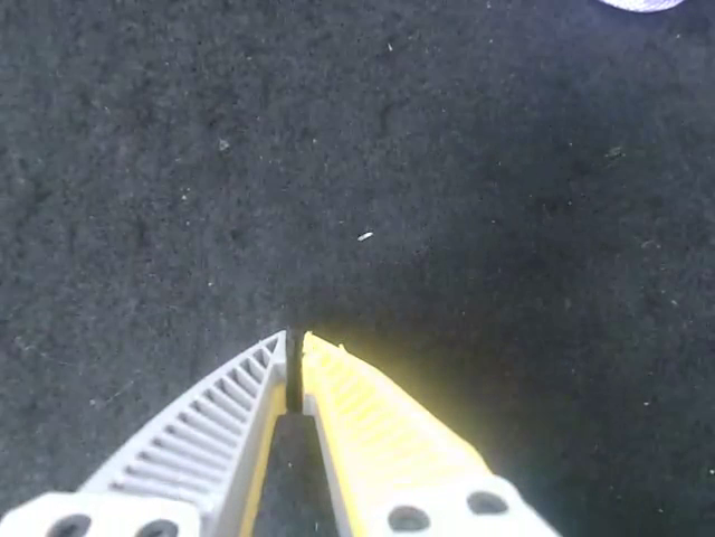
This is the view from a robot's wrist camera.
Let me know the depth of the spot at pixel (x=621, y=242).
Around 0.150 m.
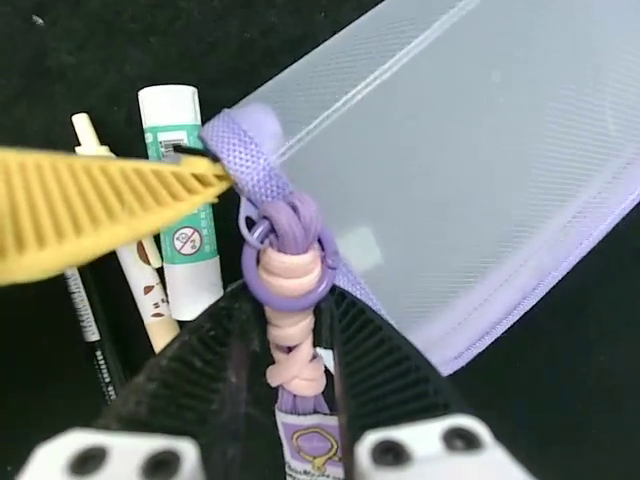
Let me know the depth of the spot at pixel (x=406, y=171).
Around 0.170 m.
